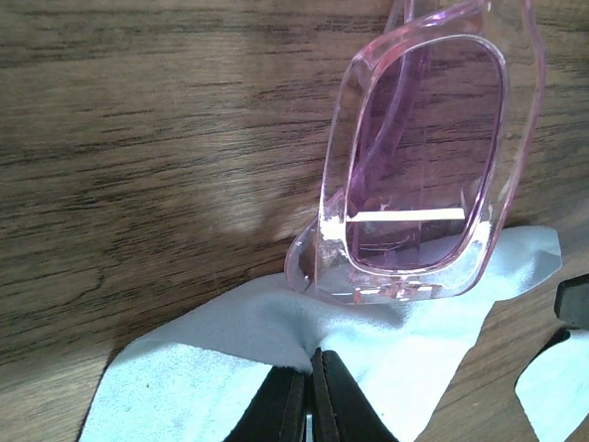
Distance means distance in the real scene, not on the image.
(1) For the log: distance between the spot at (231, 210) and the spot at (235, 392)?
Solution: ~5.3 centimetres
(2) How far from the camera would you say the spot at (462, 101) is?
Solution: I'd say 11.1 centimetres.
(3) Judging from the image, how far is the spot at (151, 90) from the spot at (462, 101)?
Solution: About 8.4 centimetres, straight-line.
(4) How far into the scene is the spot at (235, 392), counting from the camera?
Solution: The spot at (235, 392) sits about 10.8 centimetres away.
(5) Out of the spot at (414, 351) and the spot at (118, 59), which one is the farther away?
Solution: That would be the spot at (414, 351).
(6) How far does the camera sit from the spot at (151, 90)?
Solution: Roughly 7.5 centimetres from the viewpoint.
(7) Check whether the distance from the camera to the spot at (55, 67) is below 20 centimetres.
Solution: yes
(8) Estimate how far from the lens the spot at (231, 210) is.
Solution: 9.1 centimetres.
